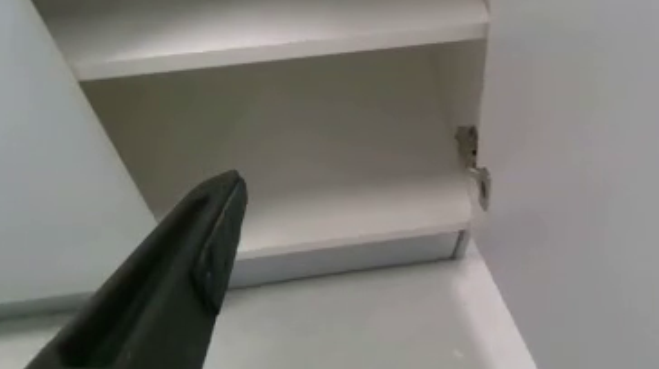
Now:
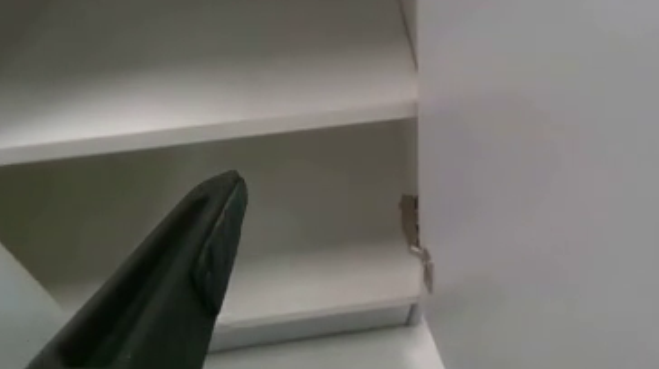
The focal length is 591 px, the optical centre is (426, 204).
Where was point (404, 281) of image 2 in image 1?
[455, 209]
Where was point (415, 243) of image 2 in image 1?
[472, 165]
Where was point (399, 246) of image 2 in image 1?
[453, 174]
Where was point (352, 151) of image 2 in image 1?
[402, 97]
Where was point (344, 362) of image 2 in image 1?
[398, 287]
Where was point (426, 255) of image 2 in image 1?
[484, 173]
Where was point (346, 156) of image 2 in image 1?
[398, 102]
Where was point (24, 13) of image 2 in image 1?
out of view
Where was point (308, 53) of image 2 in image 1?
out of view
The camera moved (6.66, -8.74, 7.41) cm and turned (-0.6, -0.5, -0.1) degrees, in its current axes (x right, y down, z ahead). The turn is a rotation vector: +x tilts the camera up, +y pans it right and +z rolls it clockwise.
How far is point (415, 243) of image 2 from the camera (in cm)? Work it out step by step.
Same point in image 1: (472, 165)
Lens distortion: small
Without the rotation = (472, 165) rotated by (0.6, 0.5, 0.1) degrees = (477, 159)
Disparity in y = 159 − 243 = -84 px
Pixels from centre = 159 − 204 = -45 px
Depth = (focal length × move down − pixels from centre × move ahead) / disparity = (591 × (-8.74) − (-45) × 7.41) / (-84) = (-5165.34 − (-333.45)) / (-84) = -4831.89 / (-84) = 57.5 cm
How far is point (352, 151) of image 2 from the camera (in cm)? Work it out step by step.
Same point in image 1: (402, 97)
Lens distortion: small
Without the rotation = (402, 97) rotated by (0.6, 0.5, 0.1) degrees = (407, 91)
Disparity in y = 91 − 151 = -60 px
Pixels from centre = 91 − 204 = -113 px
Depth = (focal length × move down − pixels from centre × move ahead) / disparity = (591 × (-8.74) − (-113) × 7.41) / (-60) = (-5165.34 − (-837.33)) / (-60) = -4328.01 / (-60) = 72.1 cm
